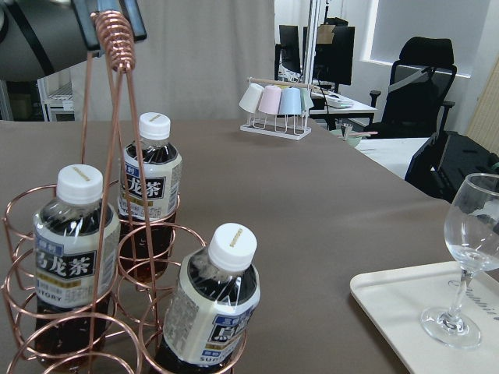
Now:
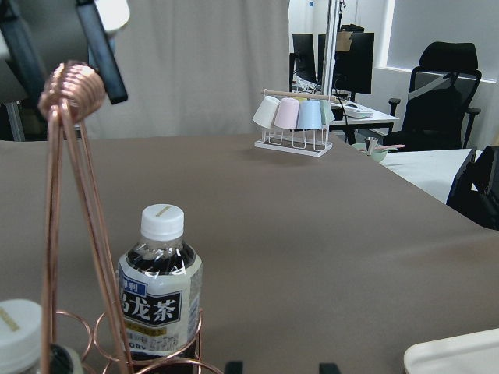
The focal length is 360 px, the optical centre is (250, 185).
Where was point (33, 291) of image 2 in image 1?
hidden
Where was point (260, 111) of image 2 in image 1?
[246, 97]
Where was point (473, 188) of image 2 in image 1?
[432, 168]
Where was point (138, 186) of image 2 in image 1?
hidden
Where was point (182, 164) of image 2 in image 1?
[174, 143]
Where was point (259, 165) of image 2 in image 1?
[244, 146]
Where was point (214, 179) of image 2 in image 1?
[203, 157]
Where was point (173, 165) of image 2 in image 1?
hidden
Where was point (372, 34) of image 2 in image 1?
[353, 28]
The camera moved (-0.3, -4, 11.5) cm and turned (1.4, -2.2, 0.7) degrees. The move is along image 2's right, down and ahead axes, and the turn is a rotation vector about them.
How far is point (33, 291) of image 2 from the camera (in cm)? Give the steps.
Match in image 1: hidden, so can't triangulate
Estimated depth ~ 50.9 cm
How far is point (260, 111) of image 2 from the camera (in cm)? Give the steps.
Match in image 1: (246, 97)
Lens distortion: small
Without the rotation = (246, 97) rotated by (-1.4, 2.2, -0.7) degrees = (259, 106)
Parallax in y = 106 - 111 = -5 px, too small to triangulate
Estimated depth ~ 113.1 cm
